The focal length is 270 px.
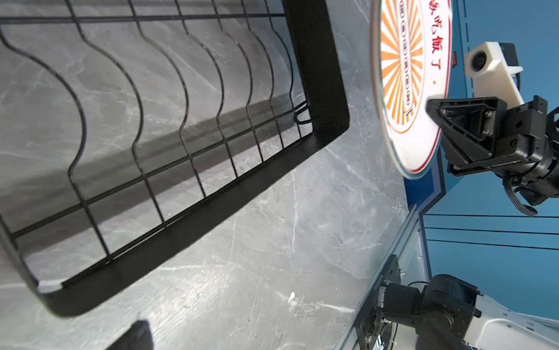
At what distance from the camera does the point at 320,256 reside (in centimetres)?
36.9

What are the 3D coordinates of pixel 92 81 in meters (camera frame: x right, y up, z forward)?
(-0.118, 0.055, 0.180)

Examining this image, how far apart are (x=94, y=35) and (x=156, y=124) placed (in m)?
0.062

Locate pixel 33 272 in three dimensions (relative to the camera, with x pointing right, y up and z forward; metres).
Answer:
(-0.136, -0.051, 0.155)

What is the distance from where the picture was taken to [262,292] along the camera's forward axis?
0.939 ft

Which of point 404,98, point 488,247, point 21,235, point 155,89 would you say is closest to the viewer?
point 21,235

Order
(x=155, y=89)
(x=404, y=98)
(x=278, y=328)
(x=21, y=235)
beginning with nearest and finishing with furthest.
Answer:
(x=21, y=235) → (x=155, y=89) → (x=404, y=98) → (x=278, y=328)

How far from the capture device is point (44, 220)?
14.7cm

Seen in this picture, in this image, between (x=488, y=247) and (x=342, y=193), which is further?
(x=488, y=247)

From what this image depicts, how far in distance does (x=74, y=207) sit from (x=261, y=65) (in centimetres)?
21.4

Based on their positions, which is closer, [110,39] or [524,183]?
[110,39]

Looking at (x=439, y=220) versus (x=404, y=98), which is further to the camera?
(x=439, y=220)

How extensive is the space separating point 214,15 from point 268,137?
117mm

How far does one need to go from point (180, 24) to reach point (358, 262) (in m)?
0.402

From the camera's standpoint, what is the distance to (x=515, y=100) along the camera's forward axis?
0.308 meters

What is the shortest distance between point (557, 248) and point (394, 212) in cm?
35.9

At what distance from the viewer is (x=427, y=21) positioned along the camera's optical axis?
0.265 m

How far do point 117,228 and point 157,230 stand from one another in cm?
2.7

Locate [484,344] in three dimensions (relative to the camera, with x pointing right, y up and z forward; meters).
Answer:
(0.300, -0.233, 0.388)

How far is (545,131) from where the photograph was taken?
0.953 feet

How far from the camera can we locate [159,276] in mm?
208

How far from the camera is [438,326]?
0.087 m

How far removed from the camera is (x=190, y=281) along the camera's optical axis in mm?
227
